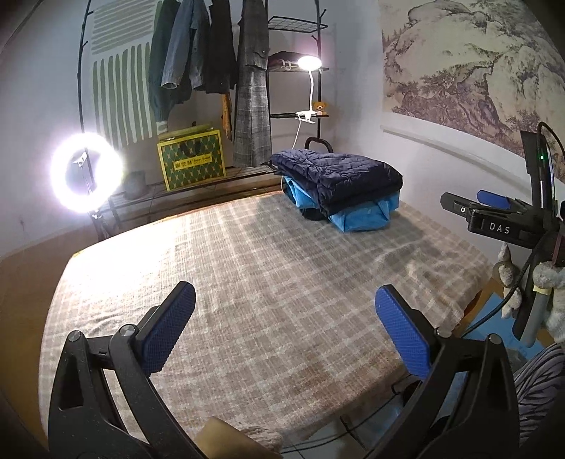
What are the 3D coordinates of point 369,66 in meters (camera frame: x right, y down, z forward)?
(0.590, -1.082, 1.121)

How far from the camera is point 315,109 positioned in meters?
1.22

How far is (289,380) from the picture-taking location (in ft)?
0.82

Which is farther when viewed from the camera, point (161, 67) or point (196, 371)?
point (161, 67)

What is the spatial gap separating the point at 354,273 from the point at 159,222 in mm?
588

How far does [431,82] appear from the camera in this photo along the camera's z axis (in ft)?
2.51

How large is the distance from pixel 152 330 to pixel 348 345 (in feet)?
1.01

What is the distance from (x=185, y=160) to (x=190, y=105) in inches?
15.26

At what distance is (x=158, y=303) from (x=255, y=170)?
39.82 inches

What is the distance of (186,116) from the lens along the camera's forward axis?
1.07m

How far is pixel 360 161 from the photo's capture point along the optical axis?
619 mm

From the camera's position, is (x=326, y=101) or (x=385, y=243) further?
(x=326, y=101)

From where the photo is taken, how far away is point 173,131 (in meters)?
1.00

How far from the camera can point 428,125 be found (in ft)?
2.97

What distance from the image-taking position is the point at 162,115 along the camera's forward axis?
74.2 cm

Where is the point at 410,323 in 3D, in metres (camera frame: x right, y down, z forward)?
(0.054, 0.041, 0.074)

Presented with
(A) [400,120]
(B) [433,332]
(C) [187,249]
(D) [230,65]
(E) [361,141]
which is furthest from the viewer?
(E) [361,141]

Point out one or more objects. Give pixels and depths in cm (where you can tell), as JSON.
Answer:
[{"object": "yellow-green box", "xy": [192, 164], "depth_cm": 103.2}, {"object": "folded navy puffer jacket", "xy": [339, 177], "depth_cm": 51.2}, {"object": "plaid-covered bed", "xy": [247, 275], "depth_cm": 43.3}, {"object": "folded light blue jacket", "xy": [357, 217], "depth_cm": 55.6}, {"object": "ring light", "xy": [87, 173]}]
